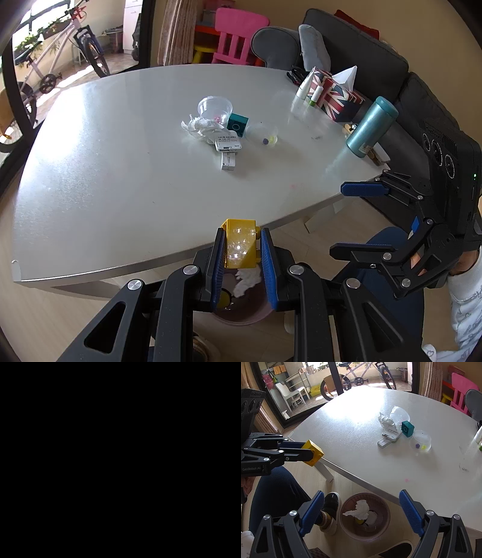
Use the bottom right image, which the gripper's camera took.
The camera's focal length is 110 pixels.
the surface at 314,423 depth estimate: 390 mm.
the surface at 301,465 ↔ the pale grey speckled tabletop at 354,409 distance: 781 mm.
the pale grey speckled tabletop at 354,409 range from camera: 392 mm.
